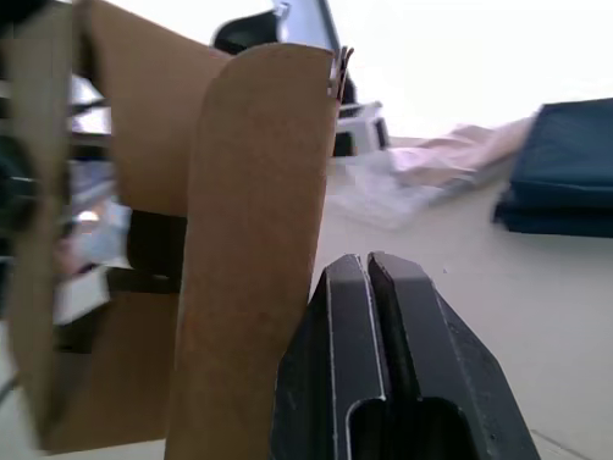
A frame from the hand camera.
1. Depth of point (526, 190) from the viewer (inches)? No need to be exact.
16 inches.
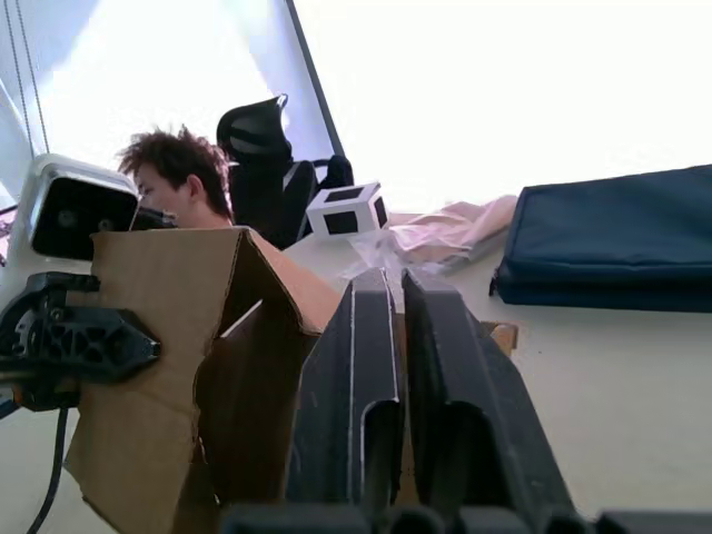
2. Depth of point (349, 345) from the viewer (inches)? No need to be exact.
3 inches.
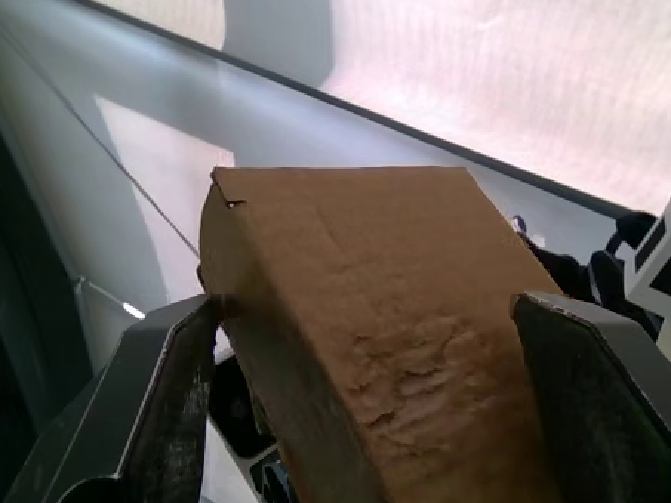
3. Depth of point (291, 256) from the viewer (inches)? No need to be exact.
4 inches.
